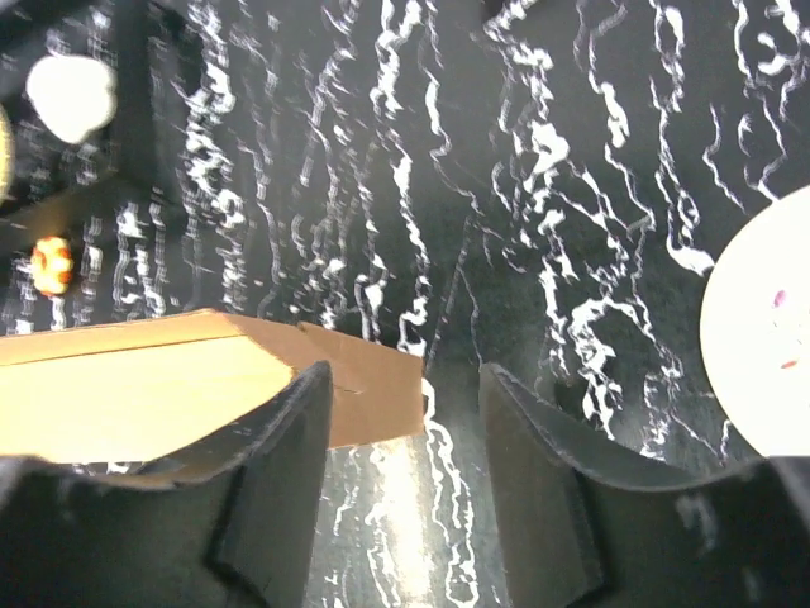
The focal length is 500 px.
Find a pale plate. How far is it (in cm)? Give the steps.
Position in the image: (754, 341)
Edges: (754, 218), (754, 447)
Size in the image = 447 − 218 = 229 px
Physical size ≈ 14.8 cm
Distance = focal length × physical size / size in the image = 500 × 14.8 / 229 = 32.3 cm
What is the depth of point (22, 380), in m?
0.294
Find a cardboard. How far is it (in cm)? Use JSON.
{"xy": [130, 392], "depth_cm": 26.4}
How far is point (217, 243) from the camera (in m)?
0.492
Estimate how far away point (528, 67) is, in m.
0.411
